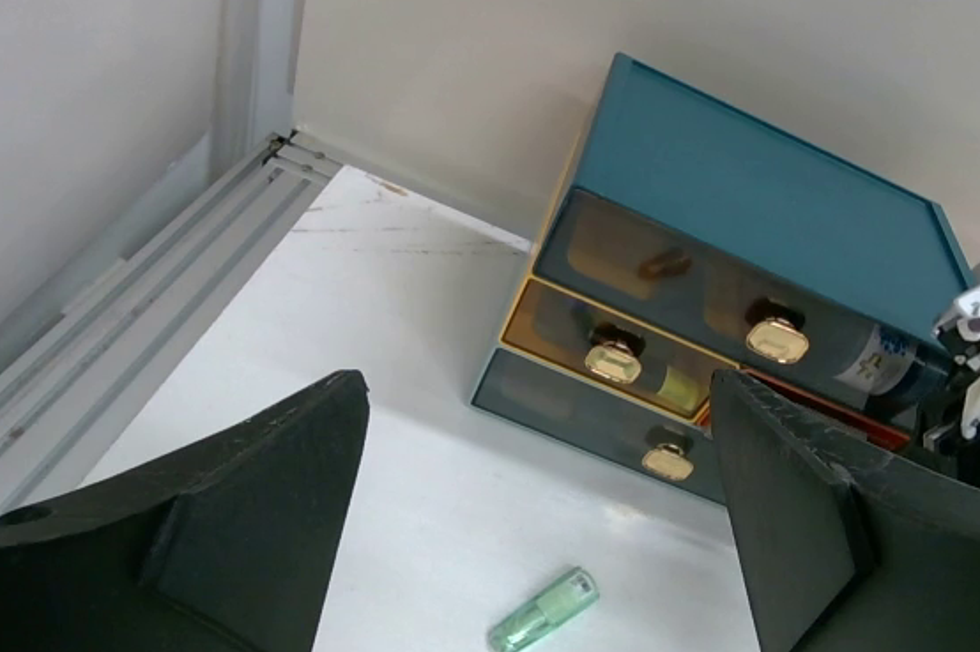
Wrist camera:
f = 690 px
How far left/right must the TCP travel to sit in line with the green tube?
1.5 centimetres right
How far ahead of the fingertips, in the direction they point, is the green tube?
About 6.7 centimetres
